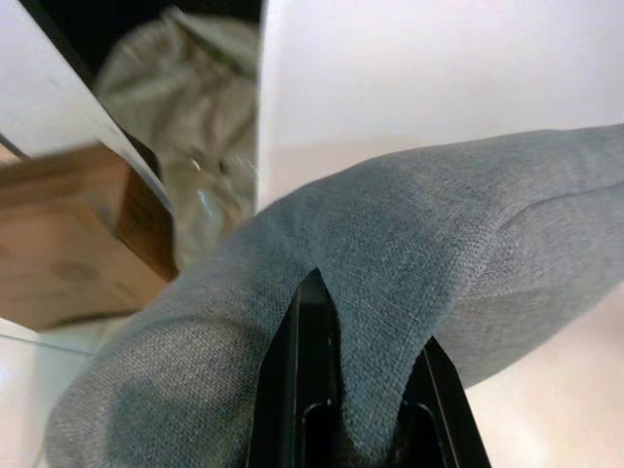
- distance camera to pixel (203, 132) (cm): 50.5
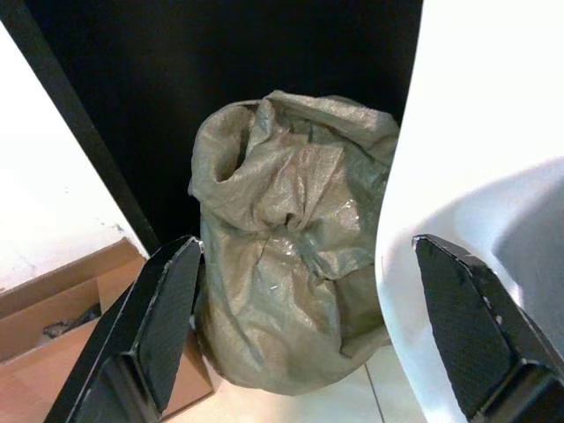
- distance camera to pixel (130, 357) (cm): 6.5
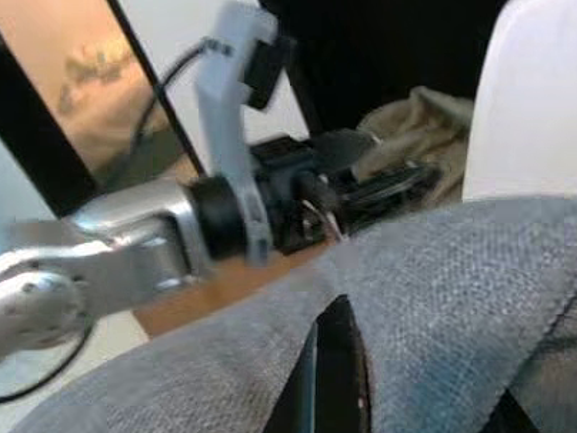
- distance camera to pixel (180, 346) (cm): 12.1
